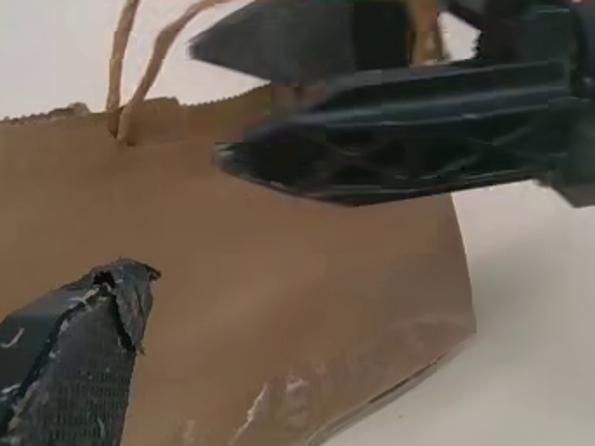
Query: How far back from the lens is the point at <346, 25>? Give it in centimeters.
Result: It's 20.4 centimeters away.
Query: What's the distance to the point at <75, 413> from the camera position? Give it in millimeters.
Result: 76 millimeters.
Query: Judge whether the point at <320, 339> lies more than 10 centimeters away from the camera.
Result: yep
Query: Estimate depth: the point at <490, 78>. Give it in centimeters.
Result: It's about 13.8 centimeters away.
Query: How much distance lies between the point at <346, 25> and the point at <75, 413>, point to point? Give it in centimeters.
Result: Best guess: 15.5 centimeters.
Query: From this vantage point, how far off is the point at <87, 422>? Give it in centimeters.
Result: Looks like 8.0 centimeters.
